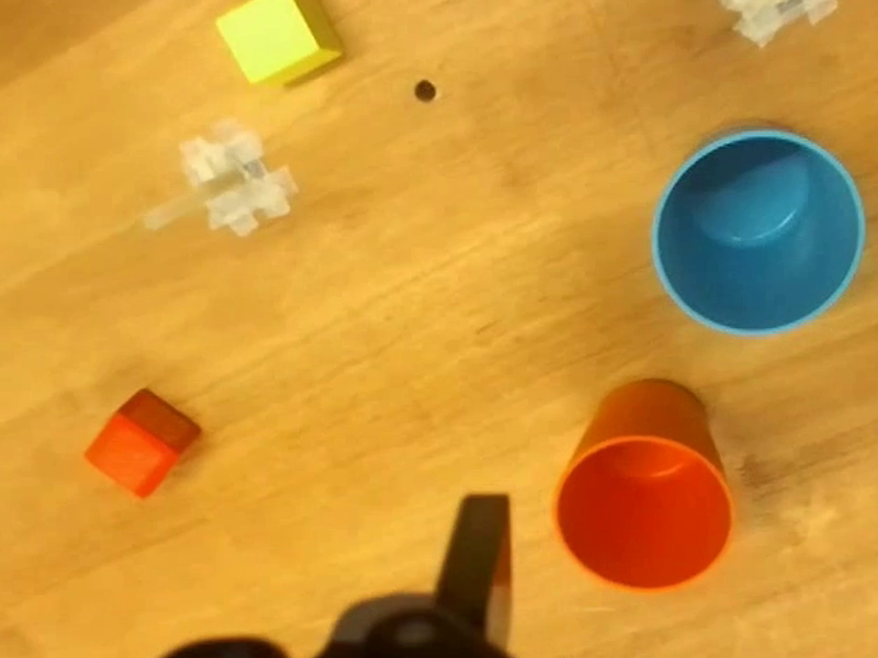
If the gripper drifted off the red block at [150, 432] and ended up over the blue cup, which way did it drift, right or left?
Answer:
right
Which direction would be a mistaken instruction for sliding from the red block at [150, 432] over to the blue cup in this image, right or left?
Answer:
left
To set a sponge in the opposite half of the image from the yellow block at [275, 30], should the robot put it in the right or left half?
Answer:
right
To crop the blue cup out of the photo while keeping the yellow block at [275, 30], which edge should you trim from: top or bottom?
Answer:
bottom
